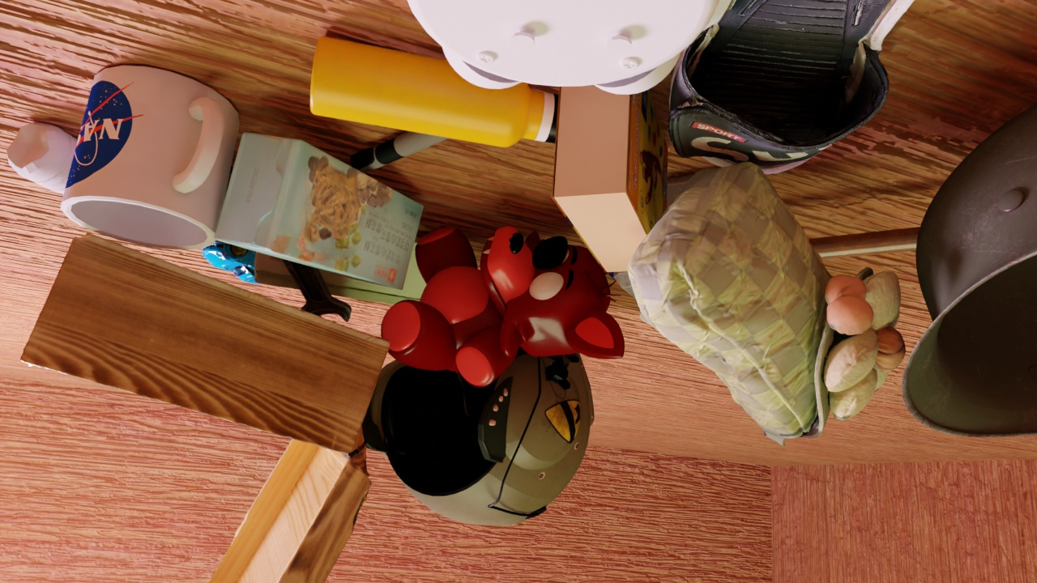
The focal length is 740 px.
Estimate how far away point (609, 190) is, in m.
0.430
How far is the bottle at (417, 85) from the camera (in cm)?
42.9
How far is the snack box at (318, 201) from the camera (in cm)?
54.8
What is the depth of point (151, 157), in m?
0.437
